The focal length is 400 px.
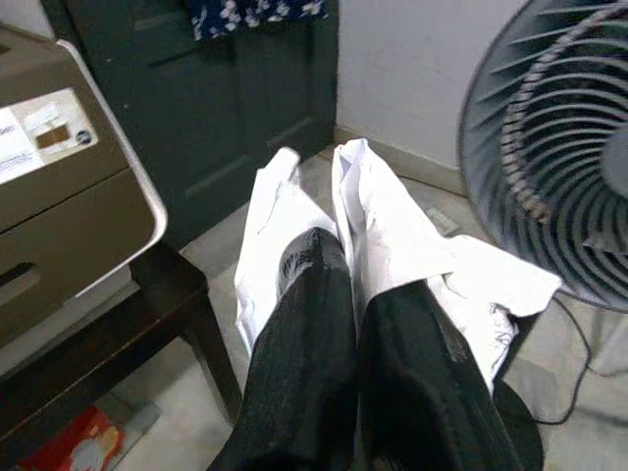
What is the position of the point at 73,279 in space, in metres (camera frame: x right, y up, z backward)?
(-0.221, -0.042, -0.367)

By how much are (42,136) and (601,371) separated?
104.3cm

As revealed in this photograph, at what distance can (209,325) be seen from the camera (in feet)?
1.881

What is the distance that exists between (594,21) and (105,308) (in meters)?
0.531

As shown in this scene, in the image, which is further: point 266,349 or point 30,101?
point 30,101

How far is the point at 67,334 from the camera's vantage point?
1.484 ft

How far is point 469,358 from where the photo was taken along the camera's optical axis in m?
0.061

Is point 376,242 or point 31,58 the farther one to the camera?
point 31,58

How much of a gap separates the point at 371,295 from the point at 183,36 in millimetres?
956

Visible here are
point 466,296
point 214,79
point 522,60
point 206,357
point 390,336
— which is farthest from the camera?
point 214,79

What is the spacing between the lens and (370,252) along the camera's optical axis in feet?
0.256

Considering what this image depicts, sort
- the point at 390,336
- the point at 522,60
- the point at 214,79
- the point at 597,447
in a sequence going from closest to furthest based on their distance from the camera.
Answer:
the point at 390,336, the point at 522,60, the point at 597,447, the point at 214,79

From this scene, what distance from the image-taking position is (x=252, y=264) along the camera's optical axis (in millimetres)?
109

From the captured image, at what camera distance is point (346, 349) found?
60 millimetres

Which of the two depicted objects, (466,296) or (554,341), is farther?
(554,341)

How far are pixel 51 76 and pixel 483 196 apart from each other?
1.221 ft

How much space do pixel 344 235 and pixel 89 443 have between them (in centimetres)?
76.7

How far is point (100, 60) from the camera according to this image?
2.493 ft

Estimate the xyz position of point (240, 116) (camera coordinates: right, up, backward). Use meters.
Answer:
(-0.196, 0.317, -1.082)

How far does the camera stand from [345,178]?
0.104 m

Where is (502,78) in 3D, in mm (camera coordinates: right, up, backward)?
(138, 112, -289)

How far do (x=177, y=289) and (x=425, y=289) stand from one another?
483mm

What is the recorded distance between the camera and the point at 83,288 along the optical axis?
0.377m
